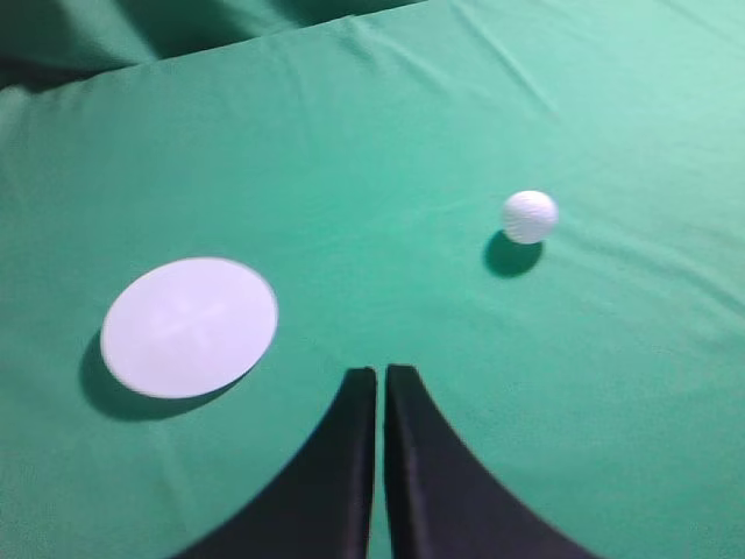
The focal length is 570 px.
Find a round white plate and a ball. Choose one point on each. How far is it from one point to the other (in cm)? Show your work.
Round white plate: pixel (192, 325), depth ~ 41.0 cm
Ball: pixel (529, 212), depth ~ 41.7 cm
Gap in the image plane ~ 25.5 cm
Depth gap = 41.7 - 41.0 = 0.7 cm
Distance = sqrt(gap in the image plane**2 + depth gap**2) = sqrt(25.5**2 + 0.7**2) = 25.5 cm
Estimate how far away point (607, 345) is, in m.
0.38
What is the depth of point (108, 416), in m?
0.38
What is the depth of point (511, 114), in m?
0.56
